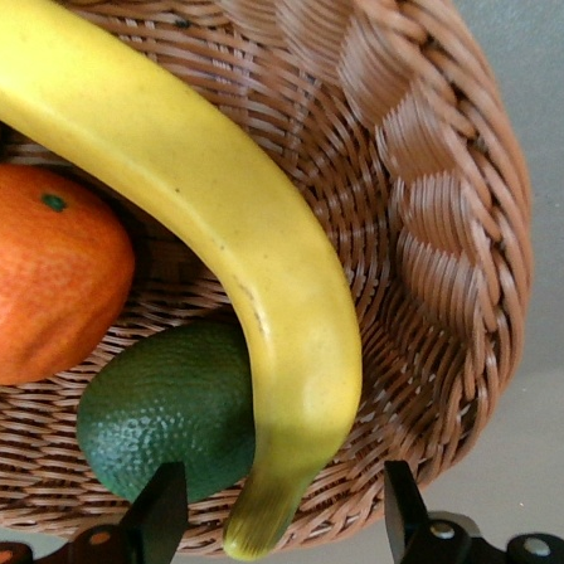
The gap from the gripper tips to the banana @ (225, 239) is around 3.3 inches.
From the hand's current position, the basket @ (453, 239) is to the right.
